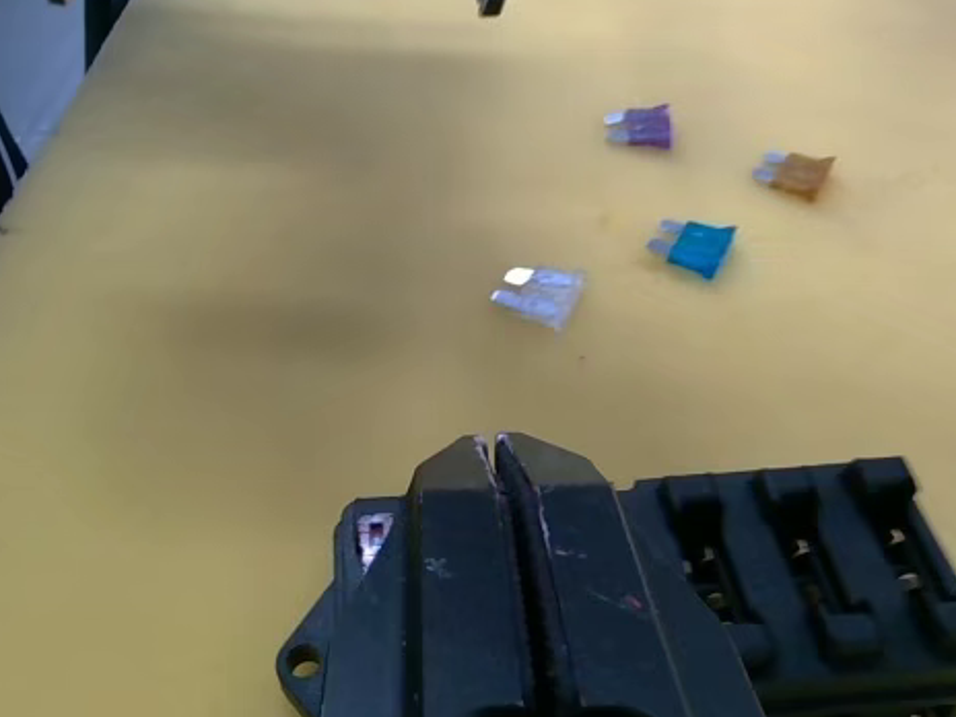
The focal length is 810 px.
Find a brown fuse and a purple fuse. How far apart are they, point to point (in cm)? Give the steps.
Brown fuse: pixel (792, 169), depth ~ 22.5 cm
Purple fuse: pixel (645, 128), depth ~ 23.9 cm
Difference across the image ~ 4.1 cm
Depth difference = 23.9 - 22.5 = 1.4 cm
Straight-line distance = sqrt(difference across the image**2 + depth difference**2) = sqrt(4.1**2 + 1.4**2) = 4.3 cm
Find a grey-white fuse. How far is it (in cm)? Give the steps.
Pixel: (540, 297)
Opposite edges: (505, 277), (576, 306)
Size in pixels = sqrt((576 - 505)**2 + (306 - 277)**2) = 77 px
Real size ~ 1.9 cm
Distance from the camera = focal length * real size / size in pixels = 810 * 1.9 / 77 = 20.0 cm
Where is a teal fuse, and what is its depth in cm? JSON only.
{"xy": [699, 246], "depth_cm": 20.1}
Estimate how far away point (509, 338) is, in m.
0.185
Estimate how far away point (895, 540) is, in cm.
12.4
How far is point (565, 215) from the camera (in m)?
0.217
